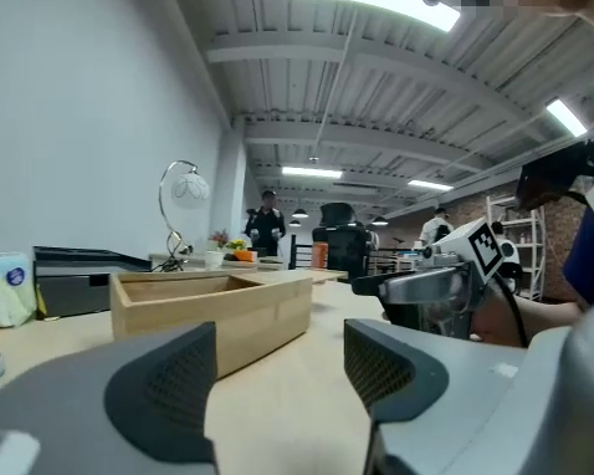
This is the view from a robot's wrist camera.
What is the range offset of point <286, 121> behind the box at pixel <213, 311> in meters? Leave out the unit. 2.99
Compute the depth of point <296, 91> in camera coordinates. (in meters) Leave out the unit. 2.44
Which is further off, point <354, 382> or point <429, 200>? point <429, 200>
